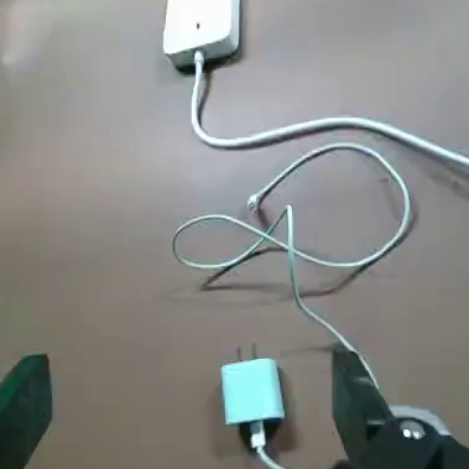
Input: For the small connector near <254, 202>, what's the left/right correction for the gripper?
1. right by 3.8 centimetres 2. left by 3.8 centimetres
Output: 1. right by 3.8 centimetres
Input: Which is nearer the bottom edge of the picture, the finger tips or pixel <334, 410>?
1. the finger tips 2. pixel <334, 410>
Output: 2. pixel <334, 410>
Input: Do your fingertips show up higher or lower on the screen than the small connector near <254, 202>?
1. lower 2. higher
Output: 1. lower
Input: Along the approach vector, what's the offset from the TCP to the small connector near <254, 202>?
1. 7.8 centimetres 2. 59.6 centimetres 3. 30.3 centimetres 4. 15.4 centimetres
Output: 3. 30.3 centimetres
